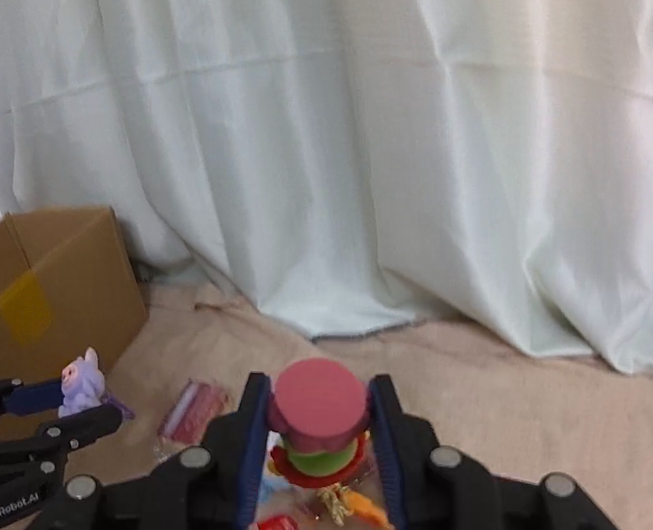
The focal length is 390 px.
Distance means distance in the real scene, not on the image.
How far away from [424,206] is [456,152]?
5.7 centimetres

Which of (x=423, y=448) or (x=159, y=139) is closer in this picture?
(x=423, y=448)

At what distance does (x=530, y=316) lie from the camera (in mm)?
360

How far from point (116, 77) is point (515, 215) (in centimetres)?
42.1

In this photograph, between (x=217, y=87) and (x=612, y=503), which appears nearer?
(x=612, y=503)

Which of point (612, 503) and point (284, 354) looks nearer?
point (612, 503)

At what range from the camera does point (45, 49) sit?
29.7 centimetres

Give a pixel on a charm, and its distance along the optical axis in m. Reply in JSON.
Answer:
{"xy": [319, 411], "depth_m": 0.103}

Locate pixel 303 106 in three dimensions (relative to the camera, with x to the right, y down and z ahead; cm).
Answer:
(-2.2, -15.6, 35.9)

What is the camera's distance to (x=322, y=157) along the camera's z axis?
38.6 centimetres

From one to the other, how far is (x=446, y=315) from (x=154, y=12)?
0.450 meters

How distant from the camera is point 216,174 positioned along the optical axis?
39.5cm

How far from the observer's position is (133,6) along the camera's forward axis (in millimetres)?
284

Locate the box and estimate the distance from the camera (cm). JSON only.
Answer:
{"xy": [52, 290], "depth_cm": 31.0}

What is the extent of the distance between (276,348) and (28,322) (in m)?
0.264

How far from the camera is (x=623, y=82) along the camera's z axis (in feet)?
0.716

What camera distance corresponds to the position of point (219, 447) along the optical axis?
3.16 inches

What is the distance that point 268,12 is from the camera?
0.307 m

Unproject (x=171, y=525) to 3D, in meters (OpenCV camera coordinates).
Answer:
(-0.027, 0.045, 0.052)
